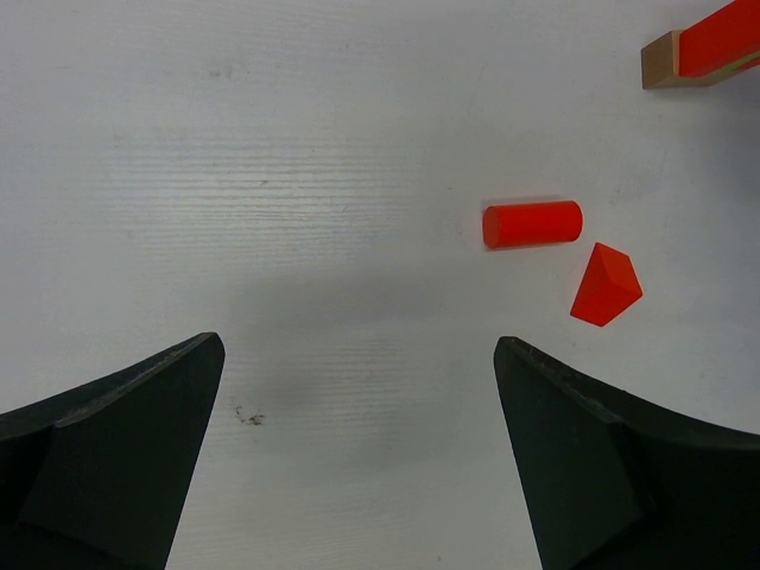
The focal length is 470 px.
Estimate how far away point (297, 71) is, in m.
0.246
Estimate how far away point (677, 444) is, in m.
0.062
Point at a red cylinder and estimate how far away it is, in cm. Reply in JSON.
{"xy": [533, 225], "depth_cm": 25.1}
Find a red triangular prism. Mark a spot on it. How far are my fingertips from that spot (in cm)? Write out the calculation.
Where the fingertips would meet: pixel (357, 345), depth ≈ 14.9 cm
Red triangular prism: pixel (606, 286), depth ≈ 26.4 cm
Forward = object depth - fingertip depth = 26.4 - 14.9 = 11.5 cm
Right of the fingertips ≈ 13.8 cm
Down from the fingertips ≈ -2.0 cm
Straight-line distance = √(forward² + right² + down²) = √(11.5² + 13.8² + (-2.0)²) = 18.1 cm
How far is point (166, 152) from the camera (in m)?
0.238
